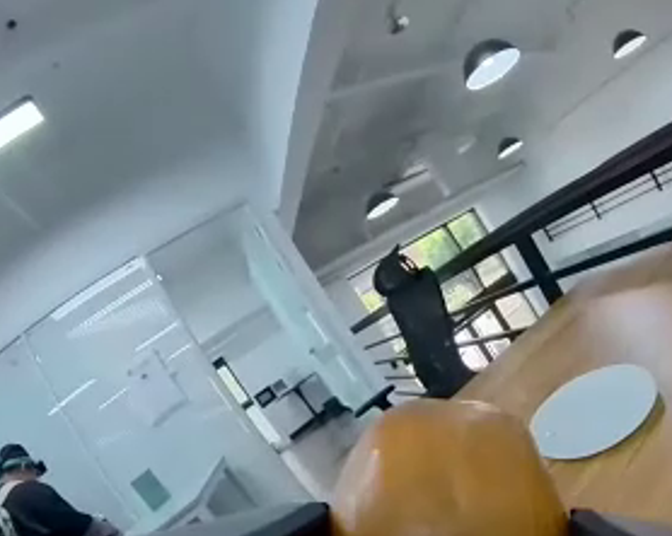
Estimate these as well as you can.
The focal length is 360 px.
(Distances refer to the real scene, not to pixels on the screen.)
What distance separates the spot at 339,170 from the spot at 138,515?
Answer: 18.2 feet
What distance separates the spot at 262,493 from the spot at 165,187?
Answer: 8.4 feet
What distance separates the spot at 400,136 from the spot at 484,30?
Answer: 7.8 feet
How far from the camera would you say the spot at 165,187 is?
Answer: 10.3 feet
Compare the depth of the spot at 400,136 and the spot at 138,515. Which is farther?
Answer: the spot at 400,136
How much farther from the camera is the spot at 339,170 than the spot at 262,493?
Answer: 12.9 feet
